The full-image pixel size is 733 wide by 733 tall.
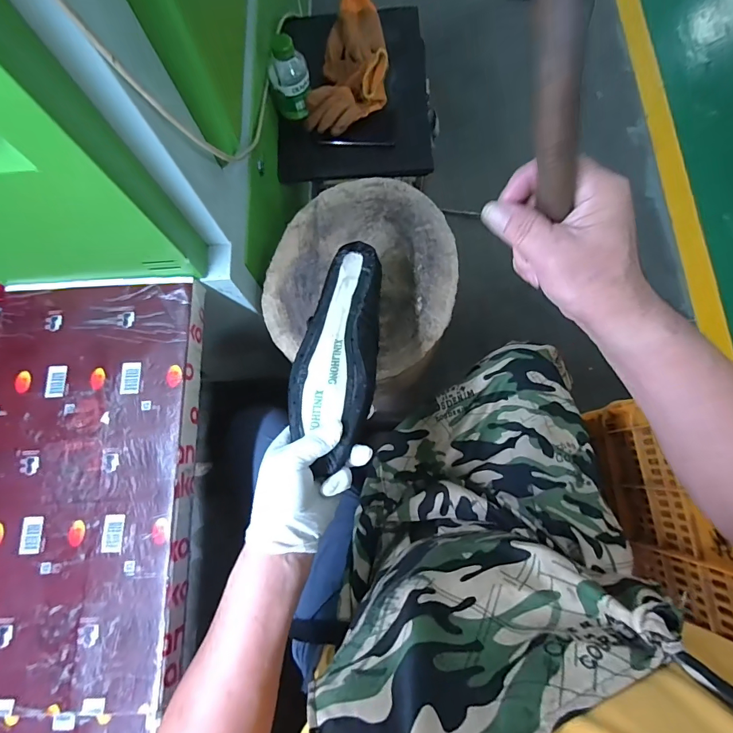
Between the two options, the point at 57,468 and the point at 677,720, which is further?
the point at 57,468

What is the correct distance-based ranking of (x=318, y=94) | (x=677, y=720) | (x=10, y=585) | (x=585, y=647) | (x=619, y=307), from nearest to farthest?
(x=677, y=720) → (x=585, y=647) → (x=619, y=307) → (x=10, y=585) → (x=318, y=94)

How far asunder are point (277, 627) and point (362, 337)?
11.43 inches

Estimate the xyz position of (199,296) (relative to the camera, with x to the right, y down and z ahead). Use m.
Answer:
(-0.218, -0.092, 0.523)

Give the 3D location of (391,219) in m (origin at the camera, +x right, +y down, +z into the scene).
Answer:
(0.037, -0.220, 0.598)

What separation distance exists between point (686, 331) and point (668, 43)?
1.93m

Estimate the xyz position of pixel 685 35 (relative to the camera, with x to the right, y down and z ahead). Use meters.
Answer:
(1.147, -1.188, 1.438)

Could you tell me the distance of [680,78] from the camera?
1.49 meters

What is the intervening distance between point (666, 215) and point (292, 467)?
1.49 metres

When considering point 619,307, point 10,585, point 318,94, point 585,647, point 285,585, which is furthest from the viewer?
point 318,94

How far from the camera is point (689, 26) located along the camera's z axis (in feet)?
4.66

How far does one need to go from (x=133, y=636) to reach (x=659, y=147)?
71.48 inches

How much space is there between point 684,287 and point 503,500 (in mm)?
1088

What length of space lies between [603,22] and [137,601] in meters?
2.18

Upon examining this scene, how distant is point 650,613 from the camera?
0.21m

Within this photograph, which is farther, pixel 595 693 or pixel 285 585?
pixel 285 585

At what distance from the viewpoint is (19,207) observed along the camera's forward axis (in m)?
0.51

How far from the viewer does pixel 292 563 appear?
0.36 meters

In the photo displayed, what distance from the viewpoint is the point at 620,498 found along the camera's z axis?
752 millimetres

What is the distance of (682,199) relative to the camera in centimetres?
126.9

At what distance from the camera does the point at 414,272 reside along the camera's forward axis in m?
0.58

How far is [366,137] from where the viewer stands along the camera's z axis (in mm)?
804

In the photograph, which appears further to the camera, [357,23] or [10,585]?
[357,23]
